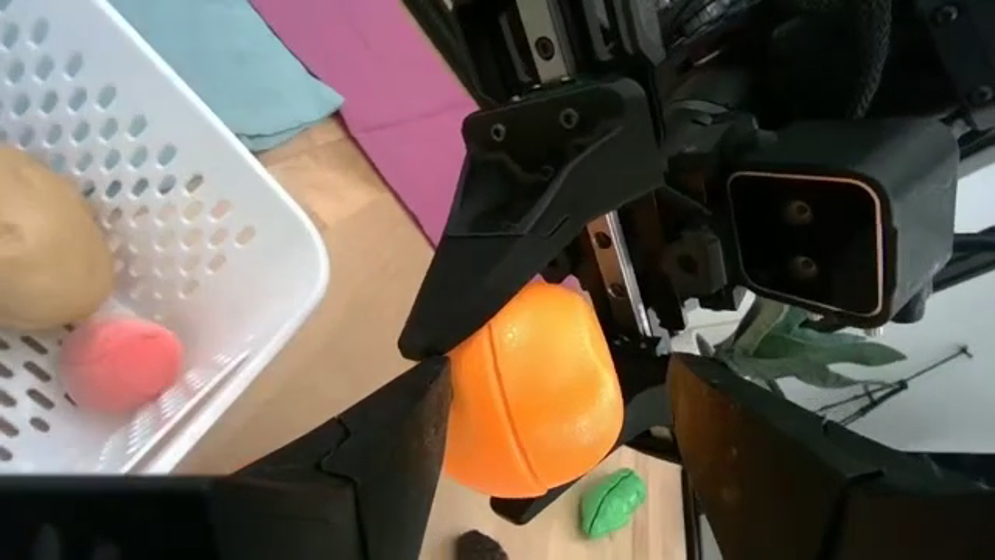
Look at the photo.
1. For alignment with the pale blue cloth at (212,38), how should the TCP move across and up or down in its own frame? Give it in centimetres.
The gripper should go 18.2 centimetres to the left and 9.2 centimetres up.
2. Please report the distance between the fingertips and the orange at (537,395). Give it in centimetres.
0.7 centimetres in a straight line.
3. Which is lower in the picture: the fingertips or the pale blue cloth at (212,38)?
In the picture, the fingertips appear lower than the pale blue cloth at (212,38).
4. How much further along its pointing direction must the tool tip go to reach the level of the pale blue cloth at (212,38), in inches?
Still 9.0 inches.
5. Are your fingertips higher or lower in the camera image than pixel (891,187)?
In the camera image, the fingertips appear lower than pixel (891,187).
